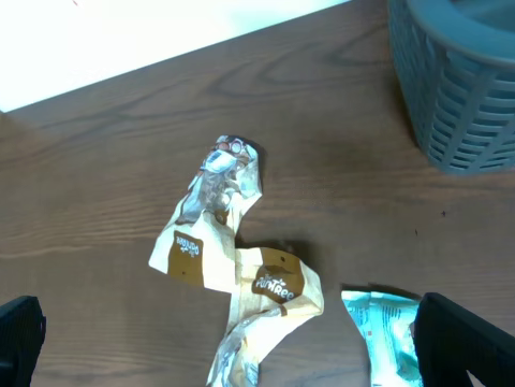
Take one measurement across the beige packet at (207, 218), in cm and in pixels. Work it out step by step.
True span ≈ 22.3 cm
Endpoints: (189, 282), (232, 136)
Apparent span = sqrt((232 - 189)^2 + (282 - 136)^2) = 152 px
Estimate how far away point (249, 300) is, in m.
0.437
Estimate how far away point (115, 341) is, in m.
0.510
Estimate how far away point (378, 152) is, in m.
0.460
